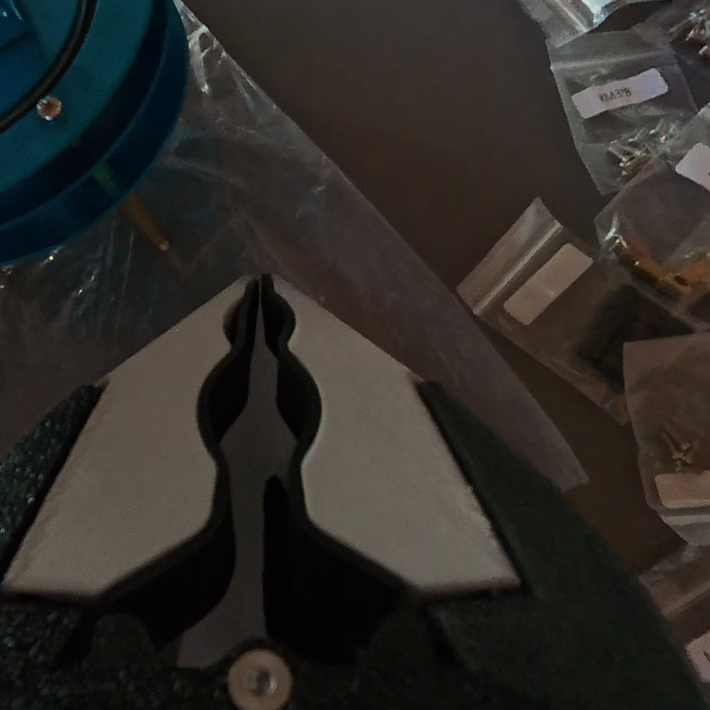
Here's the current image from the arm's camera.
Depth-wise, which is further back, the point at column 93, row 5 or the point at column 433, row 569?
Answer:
The point at column 93, row 5
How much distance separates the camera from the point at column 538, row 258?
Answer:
About 18.6 centimeters
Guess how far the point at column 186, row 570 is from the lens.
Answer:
About 6.7 centimeters
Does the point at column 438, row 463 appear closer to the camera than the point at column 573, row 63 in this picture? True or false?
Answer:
True
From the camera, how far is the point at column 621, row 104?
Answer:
About 19.9 centimeters
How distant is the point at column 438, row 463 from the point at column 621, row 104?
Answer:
About 17.1 centimeters
